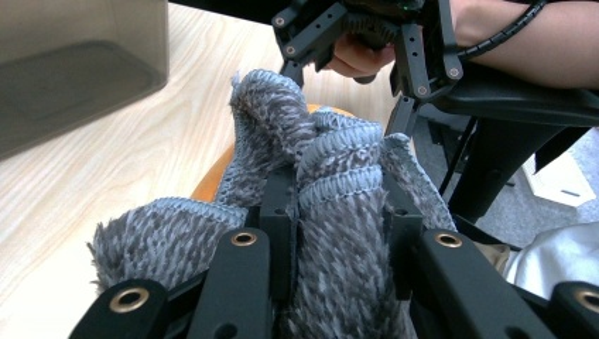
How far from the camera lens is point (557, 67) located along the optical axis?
1.025 ft

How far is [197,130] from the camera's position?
279 millimetres

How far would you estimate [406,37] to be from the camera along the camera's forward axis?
0.591 ft

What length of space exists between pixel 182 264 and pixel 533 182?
1610 millimetres

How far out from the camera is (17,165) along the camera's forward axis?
22.2 cm

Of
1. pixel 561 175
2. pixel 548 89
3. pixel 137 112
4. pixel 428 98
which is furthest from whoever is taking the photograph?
pixel 561 175

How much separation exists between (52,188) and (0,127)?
5.3cm

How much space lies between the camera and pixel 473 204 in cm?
48.5

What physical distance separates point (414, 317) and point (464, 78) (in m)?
0.326

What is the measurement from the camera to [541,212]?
1.240m

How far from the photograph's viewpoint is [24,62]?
0.198 meters

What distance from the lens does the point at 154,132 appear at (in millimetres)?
268

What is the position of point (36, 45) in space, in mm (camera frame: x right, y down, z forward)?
(-170, -80, 196)

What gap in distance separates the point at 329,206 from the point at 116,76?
0.257 metres

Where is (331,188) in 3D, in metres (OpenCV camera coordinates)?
(0.008, 0.005, 0.080)

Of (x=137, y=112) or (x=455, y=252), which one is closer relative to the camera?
(x=455, y=252)

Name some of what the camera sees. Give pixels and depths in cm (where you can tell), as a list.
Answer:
- cloth [339,254]: 7.5 cm
- ball [211,177]

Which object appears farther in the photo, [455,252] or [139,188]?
[139,188]
